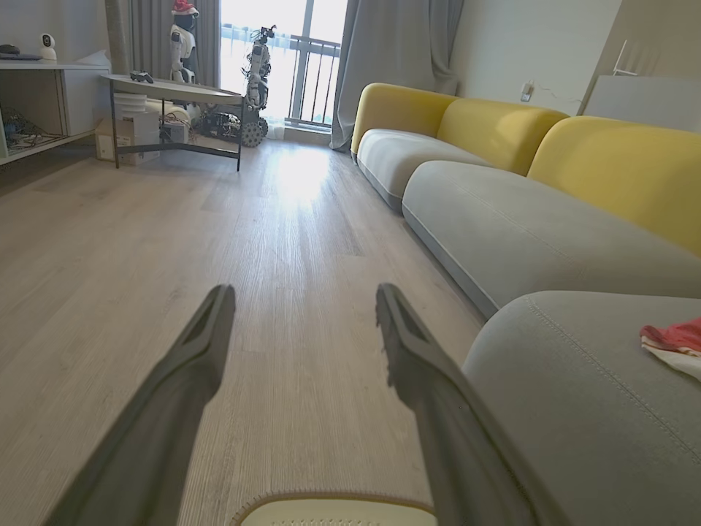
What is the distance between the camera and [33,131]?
1514 mm

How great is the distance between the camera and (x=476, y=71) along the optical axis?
305.4cm

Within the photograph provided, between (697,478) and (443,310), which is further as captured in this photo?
(443,310)

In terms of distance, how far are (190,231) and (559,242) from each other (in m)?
1.210

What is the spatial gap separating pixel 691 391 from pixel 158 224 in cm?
149.8

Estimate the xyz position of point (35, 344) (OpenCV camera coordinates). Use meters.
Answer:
(-0.687, 0.180, 0.709)

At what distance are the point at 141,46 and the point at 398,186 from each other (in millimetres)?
2649

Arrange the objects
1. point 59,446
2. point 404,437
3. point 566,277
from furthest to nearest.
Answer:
point 566,277
point 404,437
point 59,446

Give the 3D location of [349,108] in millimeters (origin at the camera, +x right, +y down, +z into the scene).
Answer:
(-15, -1517, 3486)

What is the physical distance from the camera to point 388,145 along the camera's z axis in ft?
7.259

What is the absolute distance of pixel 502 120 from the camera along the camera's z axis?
2088mm

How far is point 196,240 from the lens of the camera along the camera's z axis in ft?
4.198

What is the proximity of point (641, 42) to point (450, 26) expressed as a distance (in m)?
1.970

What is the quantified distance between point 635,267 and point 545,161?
1028mm

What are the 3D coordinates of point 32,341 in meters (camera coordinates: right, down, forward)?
(-0.700, 0.175, 0.714)

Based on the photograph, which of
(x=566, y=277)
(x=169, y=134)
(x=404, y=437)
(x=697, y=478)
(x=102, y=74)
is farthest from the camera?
(x=169, y=134)

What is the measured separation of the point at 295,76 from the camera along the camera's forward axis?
3570 millimetres

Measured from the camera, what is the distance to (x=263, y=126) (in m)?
3.263

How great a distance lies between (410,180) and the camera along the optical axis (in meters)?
1.794

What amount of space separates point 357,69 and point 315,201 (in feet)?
6.829

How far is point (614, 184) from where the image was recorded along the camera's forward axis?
137.5cm

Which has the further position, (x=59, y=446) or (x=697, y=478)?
(x=59, y=446)

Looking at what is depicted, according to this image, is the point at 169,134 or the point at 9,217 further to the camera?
the point at 169,134
